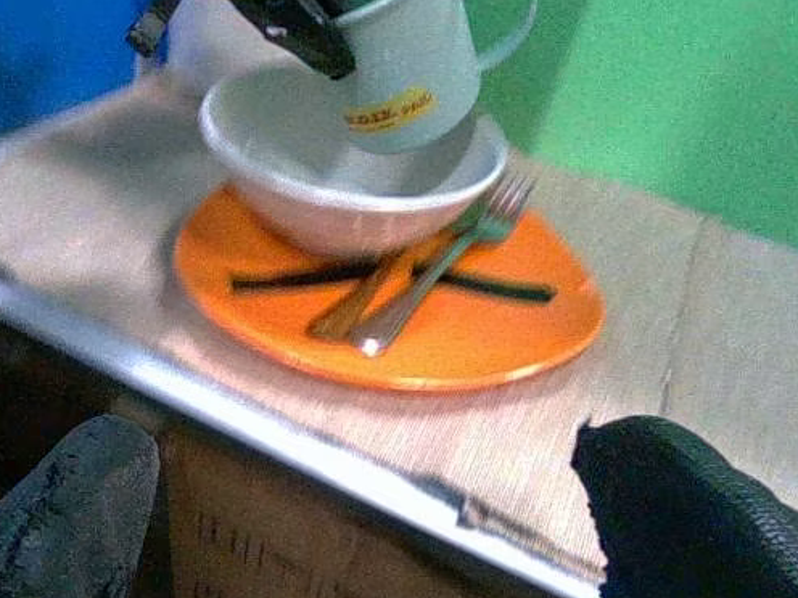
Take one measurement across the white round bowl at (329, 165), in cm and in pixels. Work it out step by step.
True size ≈ 13.5 cm
Endpoints: (201, 131), (468, 203)
Apparent size = √((468 − 201)² + (203 − 131)²) = 277 px
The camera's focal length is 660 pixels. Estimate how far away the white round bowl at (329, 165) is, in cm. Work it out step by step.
Depth = focal length × true size ÷ apparent size = 660 × 13.5 ÷ 277 = 32.2 cm
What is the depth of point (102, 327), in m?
0.33
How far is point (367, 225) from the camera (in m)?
0.31
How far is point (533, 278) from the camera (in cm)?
38.4
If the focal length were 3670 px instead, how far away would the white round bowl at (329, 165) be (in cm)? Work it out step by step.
Depth = focal length × true size ÷ apparent size = 3670 × 13.5 ÷ 277 = 178.9 cm
